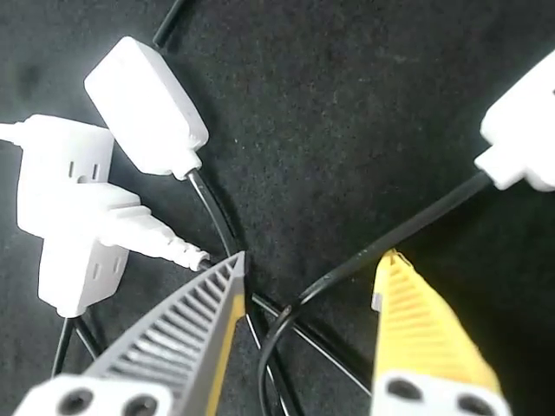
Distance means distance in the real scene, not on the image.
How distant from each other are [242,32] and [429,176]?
8.8 centimetres

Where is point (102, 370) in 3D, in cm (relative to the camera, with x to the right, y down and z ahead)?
(-3.3, 3.4, 8.0)

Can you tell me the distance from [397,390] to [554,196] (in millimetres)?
83

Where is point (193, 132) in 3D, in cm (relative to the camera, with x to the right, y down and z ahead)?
(-2.8, -2.6, 14.7)

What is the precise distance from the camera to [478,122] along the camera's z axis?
0.408ft

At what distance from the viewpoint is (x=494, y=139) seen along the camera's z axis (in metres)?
0.112

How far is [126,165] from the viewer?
17.4 centimetres

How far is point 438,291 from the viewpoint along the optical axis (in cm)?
12.9

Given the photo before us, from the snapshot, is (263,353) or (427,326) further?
(263,353)

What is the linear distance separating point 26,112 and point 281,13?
0.136m

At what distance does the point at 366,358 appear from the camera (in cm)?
13.8

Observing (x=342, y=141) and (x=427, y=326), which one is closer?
(x=427, y=326)

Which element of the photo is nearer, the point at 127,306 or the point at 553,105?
the point at 553,105

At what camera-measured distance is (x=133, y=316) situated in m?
0.174

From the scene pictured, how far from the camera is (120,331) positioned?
0.581 ft

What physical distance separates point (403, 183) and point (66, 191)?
125mm

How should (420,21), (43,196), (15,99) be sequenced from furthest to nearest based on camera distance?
(15,99)
(43,196)
(420,21)

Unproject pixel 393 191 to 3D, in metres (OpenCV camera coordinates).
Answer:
(0.042, -0.004, 0.134)

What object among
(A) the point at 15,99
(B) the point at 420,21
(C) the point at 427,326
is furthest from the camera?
(A) the point at 15,99

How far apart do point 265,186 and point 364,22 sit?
0.067 meters

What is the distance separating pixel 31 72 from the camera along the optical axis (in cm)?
19.4

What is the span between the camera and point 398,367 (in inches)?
3.23

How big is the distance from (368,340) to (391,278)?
1.46 inches
